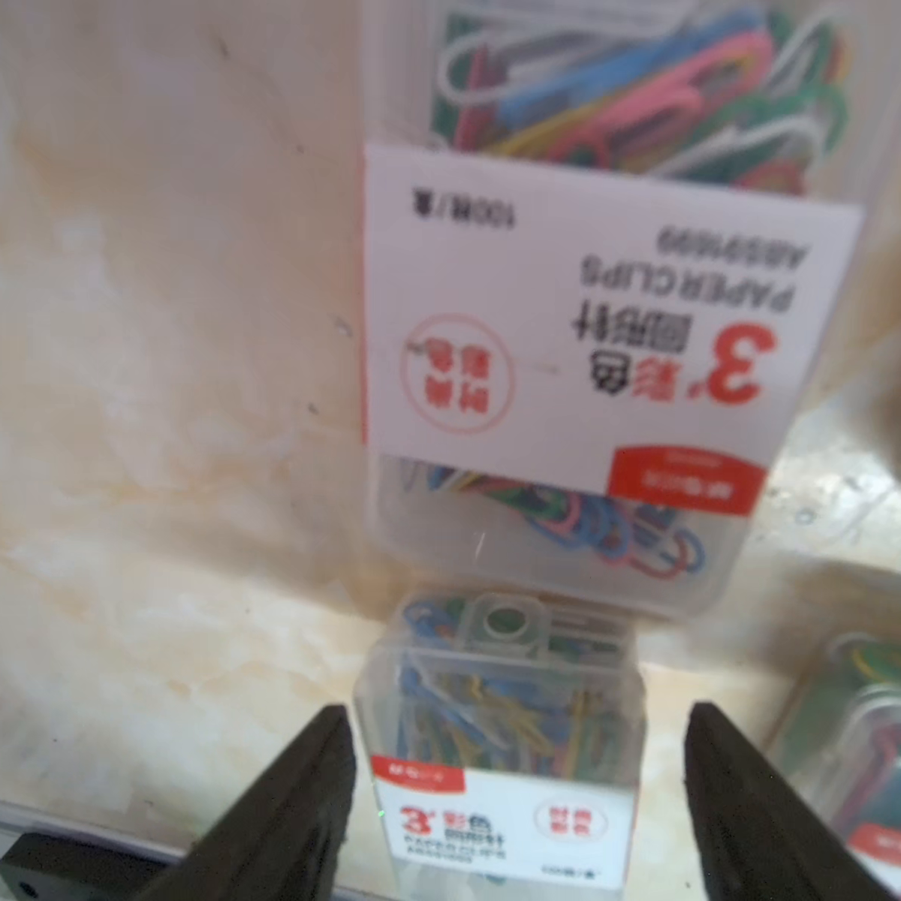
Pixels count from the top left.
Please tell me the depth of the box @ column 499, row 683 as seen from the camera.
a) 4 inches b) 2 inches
a
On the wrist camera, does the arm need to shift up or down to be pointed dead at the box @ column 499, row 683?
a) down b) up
b
